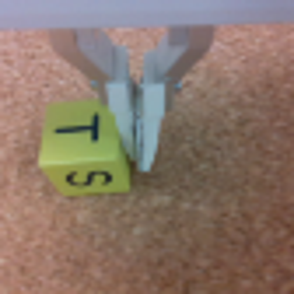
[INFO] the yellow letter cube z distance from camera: 23.6 cm
